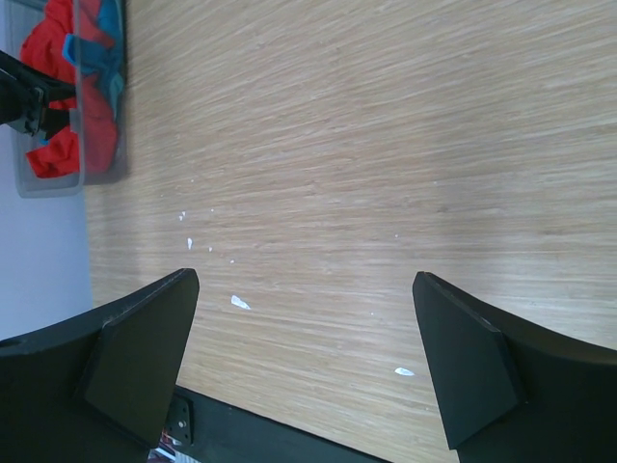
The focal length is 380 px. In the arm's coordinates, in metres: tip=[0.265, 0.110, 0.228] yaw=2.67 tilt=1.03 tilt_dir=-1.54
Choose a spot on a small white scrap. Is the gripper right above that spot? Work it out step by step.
Small white scrap: pixel (236, 301)
Going straight down, the gripper lands at: (464, 248)
Offset right in the image ≈ -0.286 m
Offset up in the image ≈ -0.083 m
Image right, in the arm's axes = (cos(yaw), sin(yaw)) = (cos(2.67), sin(2.67)) = (-0.891, 0.454)
Image up, in the arm's axes = (-sin(yaw), cos(yaw)) = (-0.454, -0.891)
Move = offset right × image right + offset up × image up = -0.286 × (-0.891, 0.454) + (-0.083) × (-0.454, -0.891) = (0.293, -0.056) m
Target = tip + move = (0.265, 0.110) + (0.293, -0.056) = (0.558, 0.054) m
Distance to move = √(0.293² + (-0.056)²) = 0.298 m
Lined up (within 0.02 m)? 0.298 ≥ 0.02, so no
